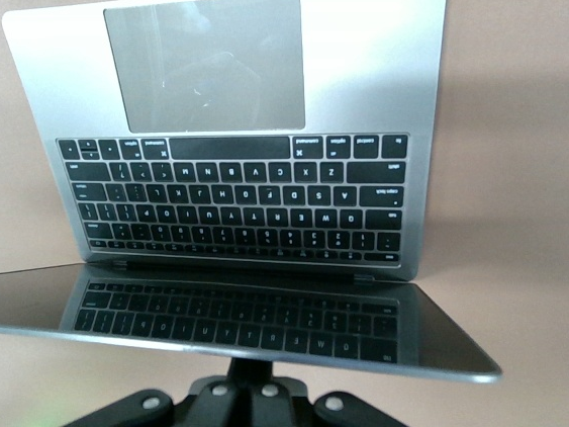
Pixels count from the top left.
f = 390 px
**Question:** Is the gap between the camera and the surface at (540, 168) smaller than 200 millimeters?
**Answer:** no

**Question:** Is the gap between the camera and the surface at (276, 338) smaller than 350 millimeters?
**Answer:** yes

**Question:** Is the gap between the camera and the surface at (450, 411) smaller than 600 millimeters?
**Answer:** yes

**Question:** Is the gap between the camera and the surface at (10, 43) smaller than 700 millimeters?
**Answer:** yes

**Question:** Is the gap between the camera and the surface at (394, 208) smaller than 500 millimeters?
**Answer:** yes

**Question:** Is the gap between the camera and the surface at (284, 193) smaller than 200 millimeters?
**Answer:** no

